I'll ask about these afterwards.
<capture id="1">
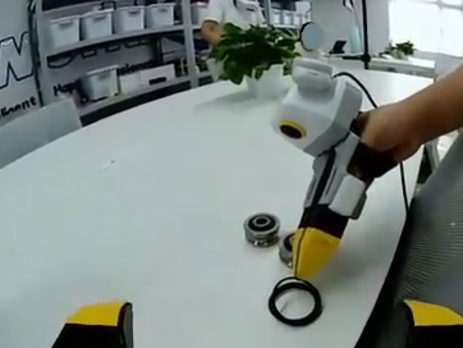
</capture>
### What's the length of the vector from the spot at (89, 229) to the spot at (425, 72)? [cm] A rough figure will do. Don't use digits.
Three hundred eighty-nine centimetres

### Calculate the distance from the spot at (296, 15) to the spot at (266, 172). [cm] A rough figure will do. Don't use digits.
Four hundred thirty-seven centimetres

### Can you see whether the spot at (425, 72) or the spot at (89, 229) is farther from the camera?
The spot at (425, 72)

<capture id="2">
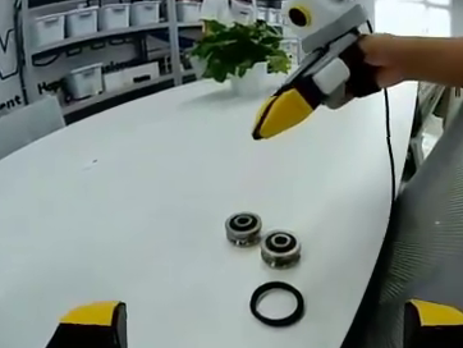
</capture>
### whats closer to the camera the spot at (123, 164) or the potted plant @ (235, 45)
The spot at (123, 164)

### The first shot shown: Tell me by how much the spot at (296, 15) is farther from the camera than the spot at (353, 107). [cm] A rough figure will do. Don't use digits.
Three hundred sixty-two centimetres

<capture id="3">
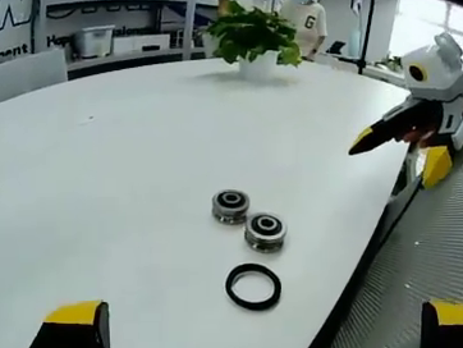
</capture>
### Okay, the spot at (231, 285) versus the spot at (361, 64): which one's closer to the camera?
The spot at (231, 285)

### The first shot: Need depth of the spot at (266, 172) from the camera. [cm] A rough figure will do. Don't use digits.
Forty-five centimetres

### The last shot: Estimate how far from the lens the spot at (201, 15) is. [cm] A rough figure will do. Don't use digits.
Two hundred ninety-nine centimetres

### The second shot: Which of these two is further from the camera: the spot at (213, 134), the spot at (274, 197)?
The spot at (213, 134)

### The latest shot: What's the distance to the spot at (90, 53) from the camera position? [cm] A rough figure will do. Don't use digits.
One hundred ninety-nine centimetres

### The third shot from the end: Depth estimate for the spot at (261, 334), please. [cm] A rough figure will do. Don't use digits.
Twenty centimetres

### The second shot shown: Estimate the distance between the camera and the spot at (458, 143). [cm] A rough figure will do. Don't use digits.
Twenty-five centimetres

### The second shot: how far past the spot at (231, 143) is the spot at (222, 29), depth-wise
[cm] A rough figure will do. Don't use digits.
Thirty-seven centimetres

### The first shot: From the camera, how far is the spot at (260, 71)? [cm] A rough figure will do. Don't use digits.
Ninety-three centimetres

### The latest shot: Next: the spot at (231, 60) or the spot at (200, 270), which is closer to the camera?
The spot at (200, 270)

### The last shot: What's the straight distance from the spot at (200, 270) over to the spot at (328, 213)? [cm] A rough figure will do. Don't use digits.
Seventeen centimetres

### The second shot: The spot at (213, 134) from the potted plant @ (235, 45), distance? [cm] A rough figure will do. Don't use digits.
Forty-four centimetres

